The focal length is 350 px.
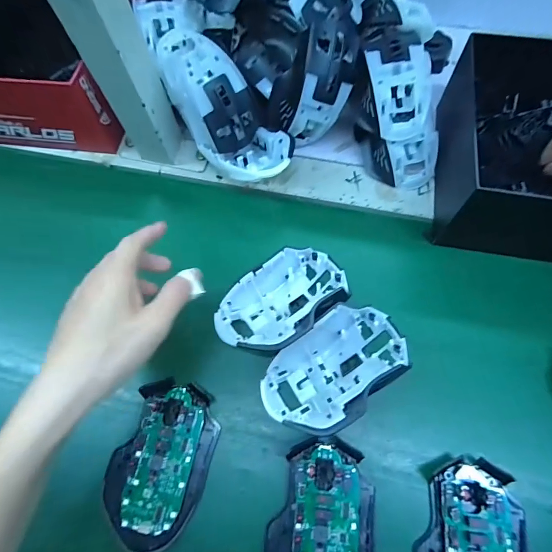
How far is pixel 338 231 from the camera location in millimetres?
365

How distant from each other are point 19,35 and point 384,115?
448 mm

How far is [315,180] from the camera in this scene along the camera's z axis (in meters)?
0.37

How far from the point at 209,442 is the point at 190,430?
0.061 ft

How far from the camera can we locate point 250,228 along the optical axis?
1.149 feet

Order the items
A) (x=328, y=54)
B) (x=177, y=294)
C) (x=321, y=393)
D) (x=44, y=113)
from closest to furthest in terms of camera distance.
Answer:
(x=177, y=294) → (x=321, y=393) → (x=328, y=54) → (x=44, y=113)

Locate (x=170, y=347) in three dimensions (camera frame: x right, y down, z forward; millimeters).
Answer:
(-96, 65, 322)

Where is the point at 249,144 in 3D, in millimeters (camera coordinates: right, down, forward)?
(-27, -136, 364)

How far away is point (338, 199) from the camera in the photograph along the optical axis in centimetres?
36.0

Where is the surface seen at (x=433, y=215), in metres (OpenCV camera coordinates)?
(0.156, -0.060, 0.348)

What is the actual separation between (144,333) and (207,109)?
8.52 inches

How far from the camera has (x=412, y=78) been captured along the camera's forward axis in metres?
0.31

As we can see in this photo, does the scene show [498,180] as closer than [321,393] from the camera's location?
No

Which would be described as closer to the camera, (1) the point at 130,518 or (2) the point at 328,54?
(1) the point at 130,518

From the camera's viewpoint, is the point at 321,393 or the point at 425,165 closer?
the point at 321,393

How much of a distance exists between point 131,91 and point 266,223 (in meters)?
0.16

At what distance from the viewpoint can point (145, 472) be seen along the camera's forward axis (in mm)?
268

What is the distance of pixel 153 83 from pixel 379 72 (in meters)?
0.20

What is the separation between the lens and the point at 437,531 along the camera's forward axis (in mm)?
249

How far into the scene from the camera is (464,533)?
243 millimetres

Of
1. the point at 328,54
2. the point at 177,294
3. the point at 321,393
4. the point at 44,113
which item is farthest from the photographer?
the point at 44,113

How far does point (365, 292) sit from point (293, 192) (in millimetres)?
130

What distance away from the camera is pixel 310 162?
379mm
